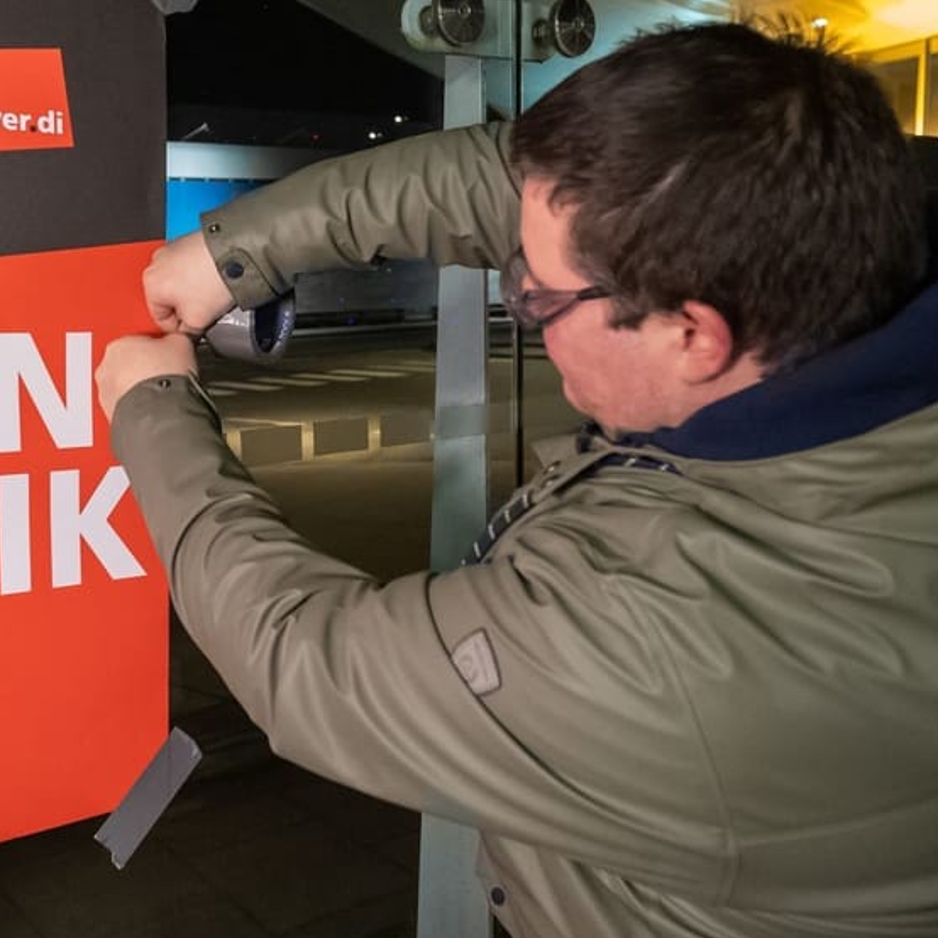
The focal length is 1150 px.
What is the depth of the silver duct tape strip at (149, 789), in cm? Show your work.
Edges: (194, 738), (108, 854)
Actual span ≈ 21.2 cm
Span in the image = √((194 − 108)² + (854 − 738)²) = 144 px
Depth = focal length × actual span / span in the image = 1150 × 21.2 / 144 = 169.3 cm
